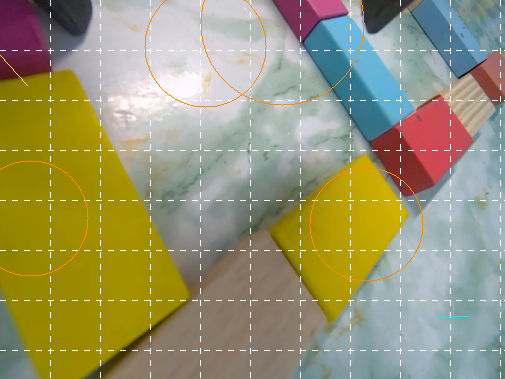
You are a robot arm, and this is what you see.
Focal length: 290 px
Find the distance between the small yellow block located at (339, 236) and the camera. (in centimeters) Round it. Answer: 9 cm.
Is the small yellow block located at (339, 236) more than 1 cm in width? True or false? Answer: True.
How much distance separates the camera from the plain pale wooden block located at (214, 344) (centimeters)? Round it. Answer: 7 cm.
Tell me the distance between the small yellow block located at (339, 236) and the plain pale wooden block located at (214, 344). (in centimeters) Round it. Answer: 5 cm.
